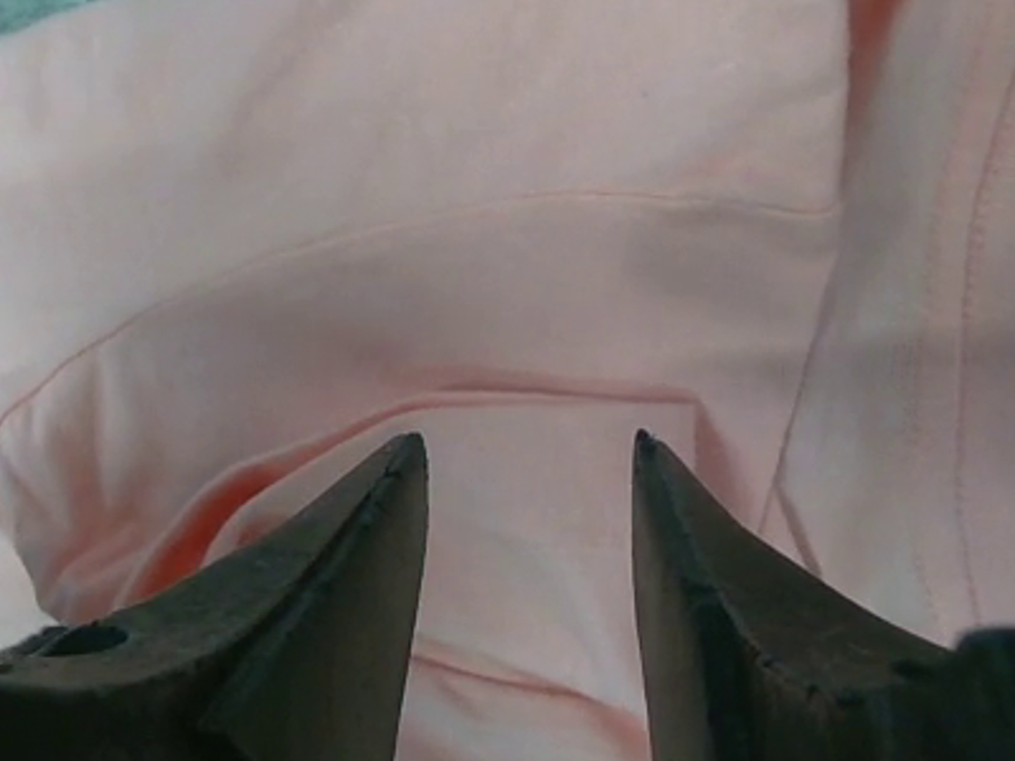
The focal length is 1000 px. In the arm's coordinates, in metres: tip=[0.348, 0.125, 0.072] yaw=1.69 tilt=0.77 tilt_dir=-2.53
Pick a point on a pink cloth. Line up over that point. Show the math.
Pink cloth: pixel (701, 115)
Where the gripper would land: (657, 372)
Offset right in the image ≈ 0.012 m
Offset up in the image ≈ 0.051 m
Image right, in the arm's axes = (cos(yaw), sin(yaw)) = (cos(1.69), sin(1.69)) = (-0.119, 0.993)
Image up, in the arm's axes = (-sin(yaw), cos(yaw)) = (-0.993, -0.119)
Move = offset right × image right + offset up × image up = 0.012 × (-0.119, 0.993) + 0.051 × (-0.993, -0.119) = (-0.052, 0.006) m
Goal = tip + move = (0.348, 0.125) + (-0.052, 0.006) = (0.296, 0.131) m
Distance to move = √((-0.052)² + 0.006²) = 0.052 m
Lined up before moving (within 0.02 m)? 0.052 ≥ 0.02, so no
